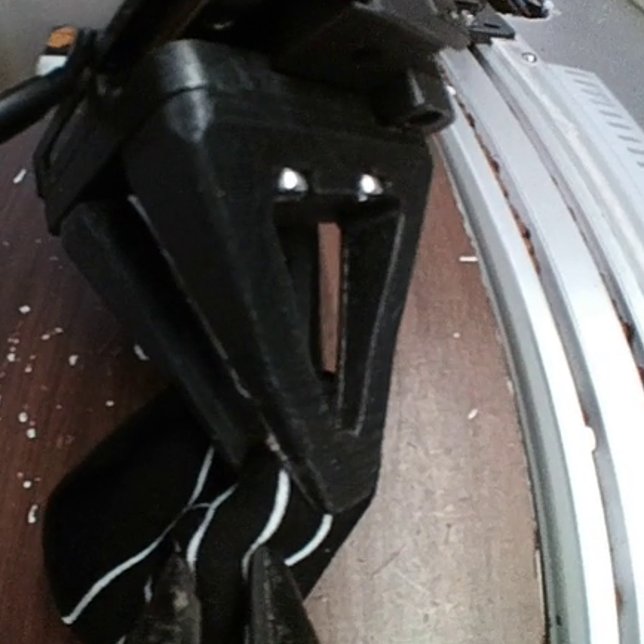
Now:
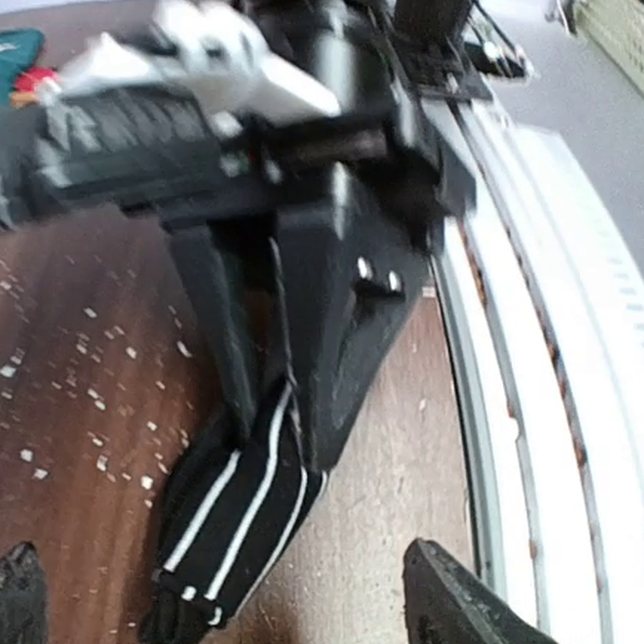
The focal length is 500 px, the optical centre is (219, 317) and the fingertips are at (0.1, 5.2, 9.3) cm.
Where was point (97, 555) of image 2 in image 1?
[28, 641]
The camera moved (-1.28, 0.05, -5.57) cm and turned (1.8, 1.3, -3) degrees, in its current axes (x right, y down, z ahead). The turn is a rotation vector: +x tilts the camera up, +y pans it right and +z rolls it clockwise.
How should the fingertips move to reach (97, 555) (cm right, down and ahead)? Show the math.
Same point in image 1: (28, 641)
Lens distortion: too large to triangulate
Depth by eye ≈ 15.3 cm
Right of the camera ≈ -4.2 cm
Down from the camera ≈ 8.1 cm
From the fingertips = (right, down, depth) - fingertips = (-4.2, 8.1, 15.3) - (0.1, 5.2, 9.3) = (-4.3, 2.9, 6.0) cm
If I closed now, would that point be between the fingertips? no
